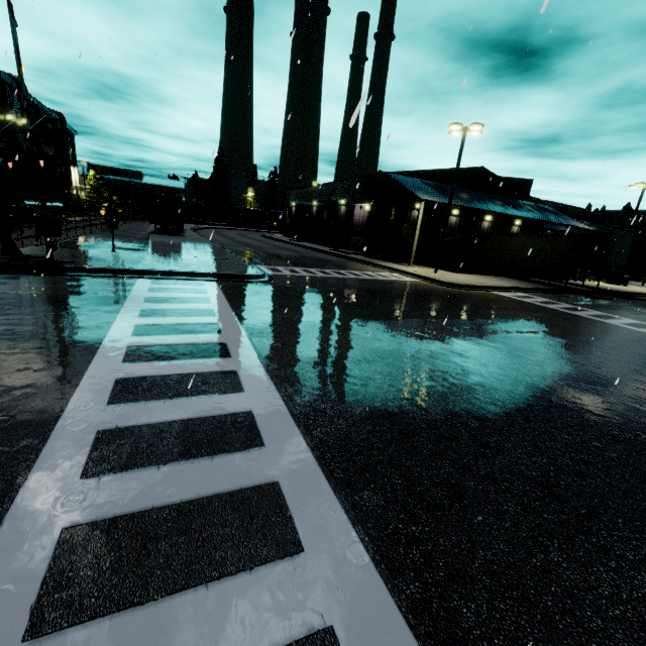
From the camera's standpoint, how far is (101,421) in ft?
13.5

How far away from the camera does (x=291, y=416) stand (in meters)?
4.68

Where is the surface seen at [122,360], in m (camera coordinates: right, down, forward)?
(-3.57, 0.67, 5.76)

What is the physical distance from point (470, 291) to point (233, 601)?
19.8 meters

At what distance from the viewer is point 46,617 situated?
7.02 feet

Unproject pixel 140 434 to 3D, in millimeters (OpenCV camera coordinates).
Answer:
(-2230, 1365, 3953)

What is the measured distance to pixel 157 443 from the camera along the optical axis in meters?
3.84

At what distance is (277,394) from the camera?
5.24 m

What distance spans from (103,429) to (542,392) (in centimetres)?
753

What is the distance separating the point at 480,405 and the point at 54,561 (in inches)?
228

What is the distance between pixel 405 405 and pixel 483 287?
17.8m

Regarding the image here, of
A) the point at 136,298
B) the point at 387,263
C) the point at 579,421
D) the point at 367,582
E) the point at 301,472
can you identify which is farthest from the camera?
the point at 387,263

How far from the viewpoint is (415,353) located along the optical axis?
25.6 feet

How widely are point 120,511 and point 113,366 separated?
128 inches

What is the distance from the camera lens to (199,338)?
7180 millimetres

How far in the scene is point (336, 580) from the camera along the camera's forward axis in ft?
8.42

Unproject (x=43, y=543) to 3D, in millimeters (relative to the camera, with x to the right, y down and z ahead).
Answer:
(-2238, 1768, 2590)

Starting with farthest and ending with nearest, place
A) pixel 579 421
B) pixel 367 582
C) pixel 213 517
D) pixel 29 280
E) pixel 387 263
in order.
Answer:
pixel 387 263 > pixel 29 280 > pixel 579 421 > pixel 213 517 > pixel 367 582

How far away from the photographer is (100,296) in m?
9.52

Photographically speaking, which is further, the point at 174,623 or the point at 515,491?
the point at 515,491

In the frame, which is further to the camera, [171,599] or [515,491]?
[515,491]

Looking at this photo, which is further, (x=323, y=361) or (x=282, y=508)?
(x=323, y=361)

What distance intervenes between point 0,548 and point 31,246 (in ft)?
58.2
